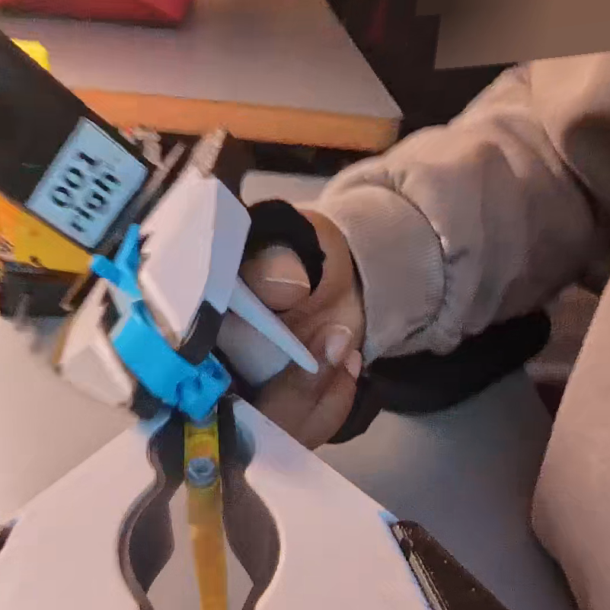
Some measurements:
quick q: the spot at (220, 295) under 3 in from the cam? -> no
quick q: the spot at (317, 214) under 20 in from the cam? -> yes
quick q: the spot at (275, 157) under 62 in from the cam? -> yes
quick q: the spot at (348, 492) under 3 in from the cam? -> no
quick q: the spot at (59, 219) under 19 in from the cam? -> yes
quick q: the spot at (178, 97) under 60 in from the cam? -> yes
